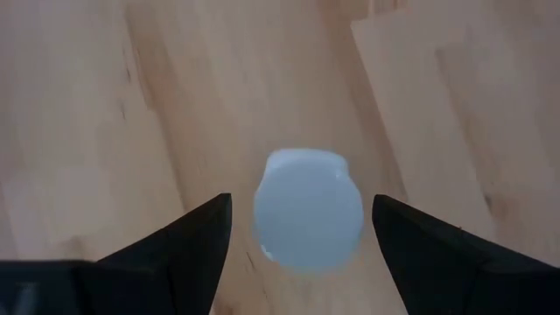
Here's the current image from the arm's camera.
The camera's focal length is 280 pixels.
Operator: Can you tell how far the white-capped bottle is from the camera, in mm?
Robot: 99 millimetres
